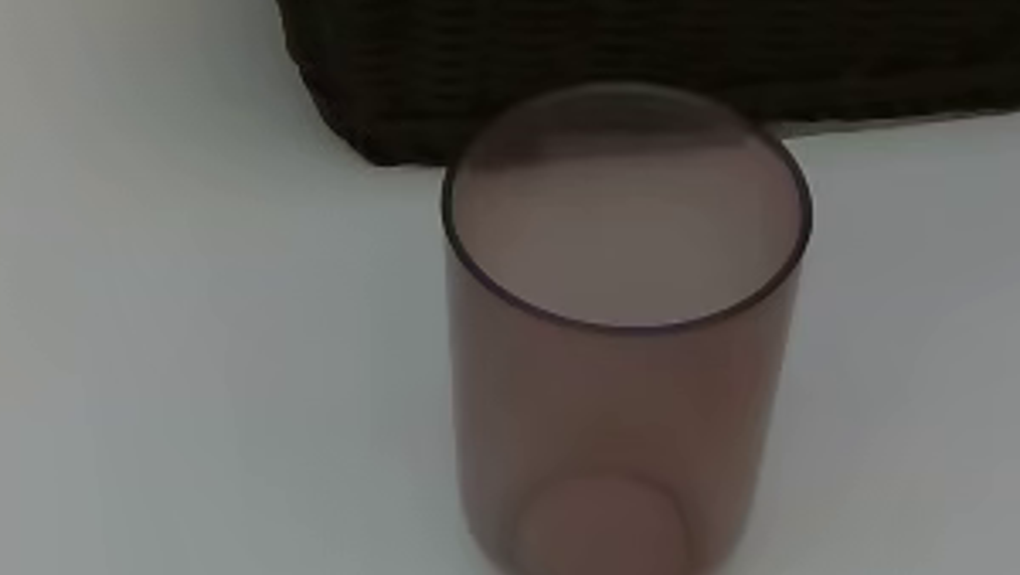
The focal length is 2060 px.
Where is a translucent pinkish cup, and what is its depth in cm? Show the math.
Pixel: (620, 335)
Opposite edges: (453, 352), (783, 352)
Span in the image = 783 - 453 = 330 px
Physical span ~ 6.1 cm
Depth = focal length * physical span / span in the image = 2060 * 6.1 / 330 = 38.1 cm
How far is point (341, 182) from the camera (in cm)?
51.6
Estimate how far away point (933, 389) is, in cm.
47.4
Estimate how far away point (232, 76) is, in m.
0.540
